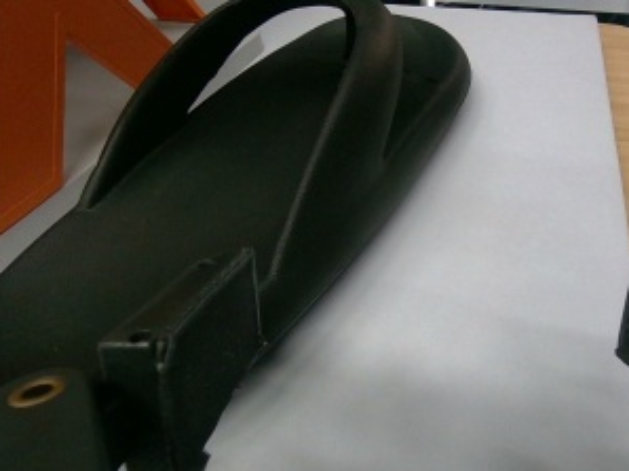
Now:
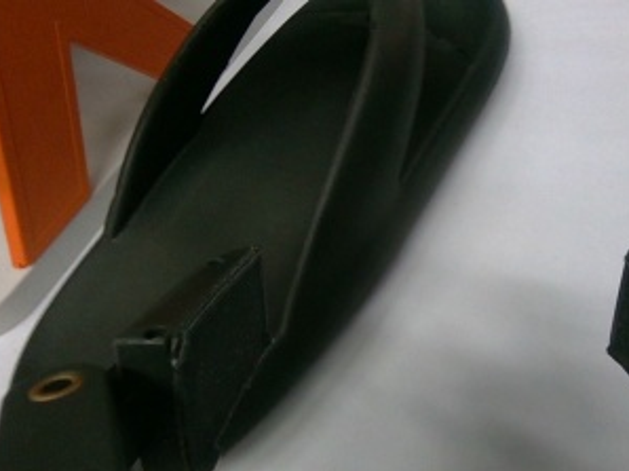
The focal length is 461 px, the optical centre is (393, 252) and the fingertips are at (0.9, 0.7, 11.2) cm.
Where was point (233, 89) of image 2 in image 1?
[216, 100]
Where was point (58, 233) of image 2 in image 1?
[23, 215]
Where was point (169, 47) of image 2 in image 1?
[154, 59]
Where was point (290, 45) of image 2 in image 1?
[270, 72]
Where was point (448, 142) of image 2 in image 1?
[423, 142]
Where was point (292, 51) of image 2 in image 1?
[272, 76]
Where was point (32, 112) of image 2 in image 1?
[18, 91]
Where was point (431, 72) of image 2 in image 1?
[404, 91]
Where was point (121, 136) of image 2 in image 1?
[97, 141]
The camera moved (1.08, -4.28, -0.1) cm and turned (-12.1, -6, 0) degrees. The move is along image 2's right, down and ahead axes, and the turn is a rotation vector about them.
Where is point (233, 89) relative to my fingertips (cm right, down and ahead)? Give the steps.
Same point in image 1: (216, 100)
Lens distortion: small
Corrected for the turn = (216, 100) rotated by (12.1, 6, 0) degrees = (255, -10)
Parallax in y = -10 − 89 = -99 px
Pixels from centre = -10 − 252 = -262 px
Depth = (focal length × move down − pixels from centre × move ahead) ÷ parallax = (461 × (-4.28) − (-262) × (-0.1)) ÷ (-99) = (-1973.08 − 26.2) ÷ (-99) = -1999.28 ÷ (-99) = 20.2 cm
Right of the camera = (x − centre x) × depth ÷ focal length = (233 − 393) × 20.2 ÷ 461 = -7.0 cm
Down from the camera = (y − centre y) × depth ÷ focal length = (89 − 252) × 20.2 ÷ 461 = -7.1 cm
From the fingertips = (right, down, depth) − fingertips = (-7.0, -7.1, 20.2) − (0.9, 0.7, 11.2) = (-7.9, -7.8, 9.0) cm
Between the fingers? no
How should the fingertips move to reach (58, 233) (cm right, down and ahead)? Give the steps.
Same point in image 1: (23, 215)
Lens distortion: small
Corrected for the turn = (23, 215) rotated by (12.1, 6, 0) degrees = (84, 120)
Parallax in y = 120 − 233 = -113 px
Pixels from centre = 120 − 252 = -132 px
Depth = (focal length × move down − pixels from centre × move ahead) ÷ parallax = (461 × (-4.28) − (-132) × (-0.1)) ÷ (-113) = (-1973.08 − 13.2) ÷ (-113) = -1986.28 ÷ (-113) = 17.6 cm
Right of the camera ≈ -13.0 cm
Down from the camera ≈ -0.8 cm
From the fingertips = (right, down, depth) − fingertips = (-13.0, -0.8, 17.6) − (0.9, 0.7, 11.2) = (-13.9, -1.5, 6.4) cm
Between the fingers? no
